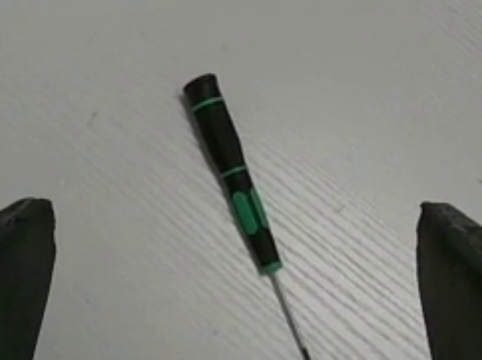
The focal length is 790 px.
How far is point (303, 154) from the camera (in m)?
0.386
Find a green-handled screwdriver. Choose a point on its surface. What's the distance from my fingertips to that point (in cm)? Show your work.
Where the fingertips would meet: at (231, 219), depth ~ 14.9 cm
Green-handled screwdriver: at (210, 114), depth ~ 37.2 cm
Forward = object depth - fingertip depth = 37.2 - 14.9 = 22.3 cm
Right of the fingertips ~ -1.8 cm
Down from the fingertips ~ -2.5 cm
Total distance = sqrt(forward**2 + right**2 + down**2) = sqrt(22.3**2 + (-1.8)**2 + (-2.5)**2) = 22.5 cm
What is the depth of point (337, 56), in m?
0.404
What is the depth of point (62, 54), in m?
0.387
